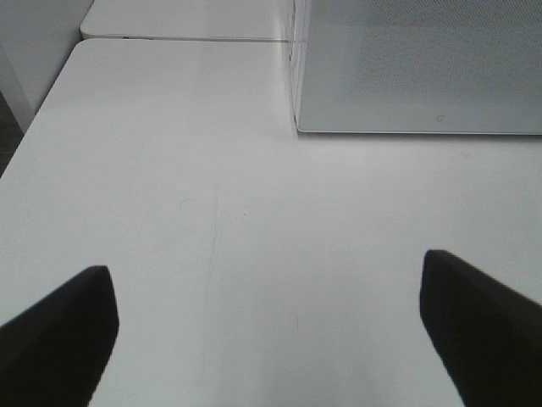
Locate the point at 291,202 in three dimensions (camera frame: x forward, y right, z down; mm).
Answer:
(468, 25, 19)

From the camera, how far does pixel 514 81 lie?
18.61 inches

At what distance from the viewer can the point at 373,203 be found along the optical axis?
18.48 inches

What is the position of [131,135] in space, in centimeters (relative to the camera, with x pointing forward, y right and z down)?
(53.8, -17.6, -6.4)

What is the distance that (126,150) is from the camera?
518mm

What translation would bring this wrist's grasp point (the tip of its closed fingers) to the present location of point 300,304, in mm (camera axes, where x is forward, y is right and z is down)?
(264, 28, 78)

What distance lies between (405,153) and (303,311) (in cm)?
25.3

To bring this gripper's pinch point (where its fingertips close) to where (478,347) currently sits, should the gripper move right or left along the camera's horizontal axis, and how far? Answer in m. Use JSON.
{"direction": "right", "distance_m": 0.047}

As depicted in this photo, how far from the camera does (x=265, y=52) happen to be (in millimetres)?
677

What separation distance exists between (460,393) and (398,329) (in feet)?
0.940

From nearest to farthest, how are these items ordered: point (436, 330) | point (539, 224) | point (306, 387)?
point (436, 330) < point (306, 387) < point (539, 224)

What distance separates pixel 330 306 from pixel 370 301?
38mm

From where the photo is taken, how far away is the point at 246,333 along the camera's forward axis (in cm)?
36.5

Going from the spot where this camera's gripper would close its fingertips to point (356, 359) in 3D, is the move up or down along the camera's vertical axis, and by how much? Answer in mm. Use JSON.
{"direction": "down", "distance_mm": 115}

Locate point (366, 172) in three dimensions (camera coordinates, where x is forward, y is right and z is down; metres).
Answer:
(0.500, 0.116, -0.015)

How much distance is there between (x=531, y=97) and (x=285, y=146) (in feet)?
0.954

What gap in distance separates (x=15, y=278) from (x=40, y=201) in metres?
0.096

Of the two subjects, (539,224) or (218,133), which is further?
(218,133)

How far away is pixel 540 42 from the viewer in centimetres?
43.8

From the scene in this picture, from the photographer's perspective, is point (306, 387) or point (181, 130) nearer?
point (306, 387)

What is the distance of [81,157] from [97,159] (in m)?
0.021

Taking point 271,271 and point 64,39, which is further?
point 64,39

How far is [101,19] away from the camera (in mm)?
736

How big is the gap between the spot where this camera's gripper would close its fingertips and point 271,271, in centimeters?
29.1

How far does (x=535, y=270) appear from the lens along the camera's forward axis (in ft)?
1.360

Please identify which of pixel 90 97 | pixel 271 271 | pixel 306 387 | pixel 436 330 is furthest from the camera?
pixel 90 97

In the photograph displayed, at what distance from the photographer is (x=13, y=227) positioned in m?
0.436
